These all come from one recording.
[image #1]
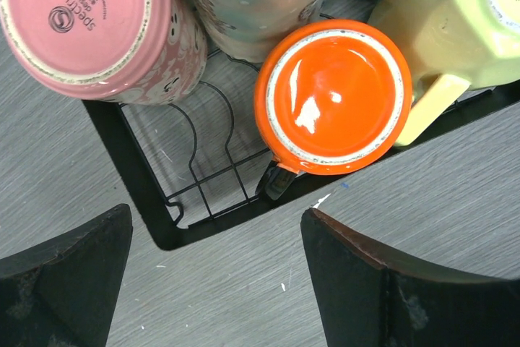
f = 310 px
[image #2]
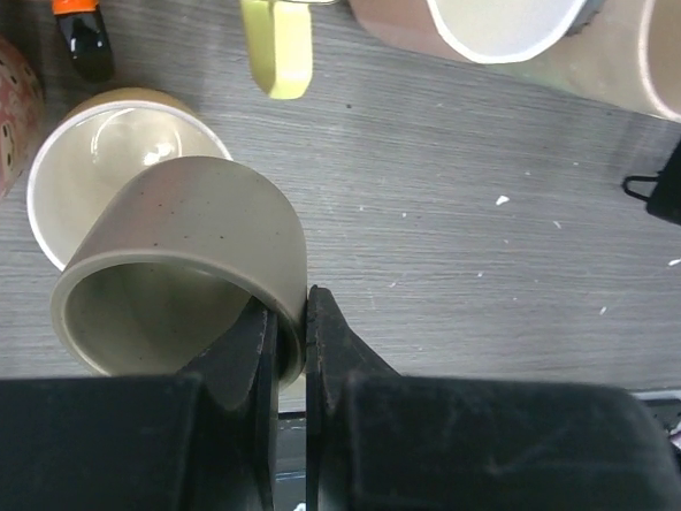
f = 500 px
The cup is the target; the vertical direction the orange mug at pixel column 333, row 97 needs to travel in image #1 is up.
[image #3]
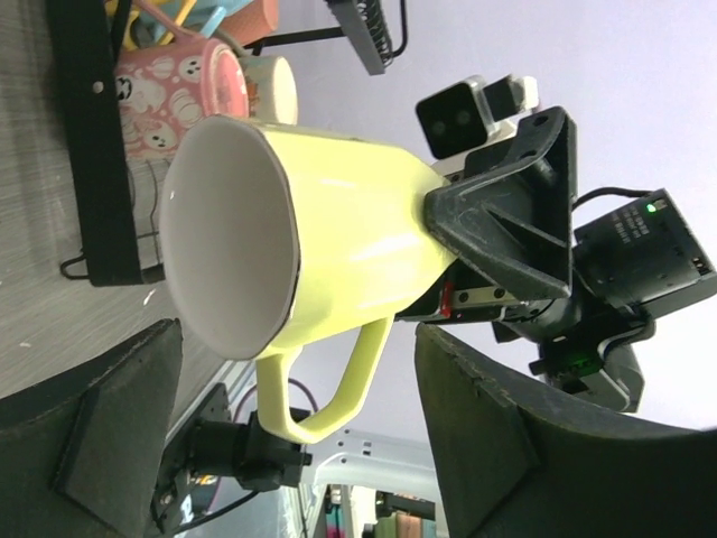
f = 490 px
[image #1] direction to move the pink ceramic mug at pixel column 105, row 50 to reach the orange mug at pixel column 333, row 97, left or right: right
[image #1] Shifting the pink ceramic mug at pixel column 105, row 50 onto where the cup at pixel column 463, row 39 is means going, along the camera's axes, 16 cm right, 0 cm up and 1 cm back.
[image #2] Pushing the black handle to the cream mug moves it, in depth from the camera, farther
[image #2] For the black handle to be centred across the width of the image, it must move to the right.
